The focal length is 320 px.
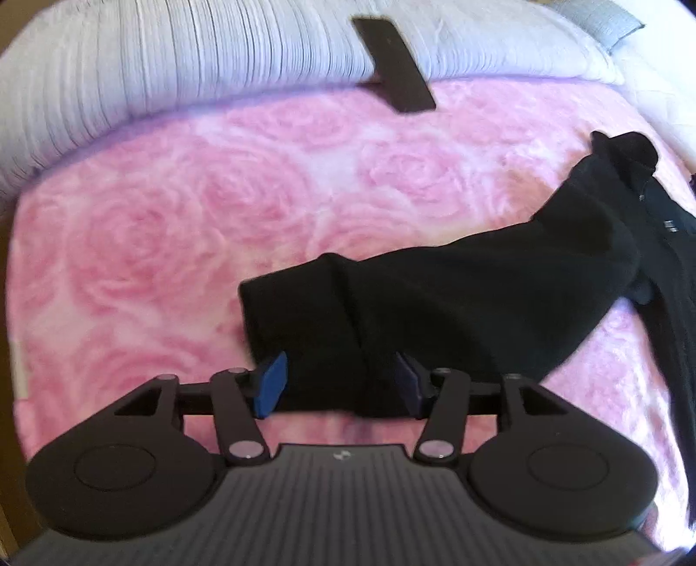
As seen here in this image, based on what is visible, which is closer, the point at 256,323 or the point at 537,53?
the point at 256,323

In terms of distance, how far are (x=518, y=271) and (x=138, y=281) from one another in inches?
11.71

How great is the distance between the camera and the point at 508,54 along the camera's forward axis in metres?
0.461

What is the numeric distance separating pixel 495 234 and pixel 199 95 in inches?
12.86

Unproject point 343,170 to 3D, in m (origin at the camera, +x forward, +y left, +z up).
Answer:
(0.295, 0.000, 0.101)

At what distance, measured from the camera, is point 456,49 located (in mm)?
408

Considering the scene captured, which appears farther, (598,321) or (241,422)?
(598,321)

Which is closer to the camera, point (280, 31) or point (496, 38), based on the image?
point (280, 31)

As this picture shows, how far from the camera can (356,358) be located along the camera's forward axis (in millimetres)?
189

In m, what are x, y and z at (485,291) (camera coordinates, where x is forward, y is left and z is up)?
(0.228, -0.106, -0.010)

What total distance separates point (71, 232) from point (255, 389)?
0.256 m

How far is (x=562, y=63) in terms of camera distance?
56.6 cm

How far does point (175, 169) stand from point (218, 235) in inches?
3.60

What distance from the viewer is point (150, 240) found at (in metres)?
0.222

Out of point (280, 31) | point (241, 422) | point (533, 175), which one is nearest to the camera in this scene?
point (241, 422)

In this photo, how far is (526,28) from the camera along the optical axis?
19.62 inches

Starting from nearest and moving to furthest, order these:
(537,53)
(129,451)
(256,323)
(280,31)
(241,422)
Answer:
(129,451) → (241,422) → (256,323) → (280,31) → (537,53)

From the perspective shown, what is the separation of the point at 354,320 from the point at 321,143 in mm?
199

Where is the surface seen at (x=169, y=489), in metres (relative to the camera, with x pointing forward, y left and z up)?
(0.044, 0.032, -0.038)

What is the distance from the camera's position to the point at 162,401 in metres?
0.076

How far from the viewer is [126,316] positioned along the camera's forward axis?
19.2 centimetres

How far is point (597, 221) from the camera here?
0.295 metres

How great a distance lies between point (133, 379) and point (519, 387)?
0.215 meters
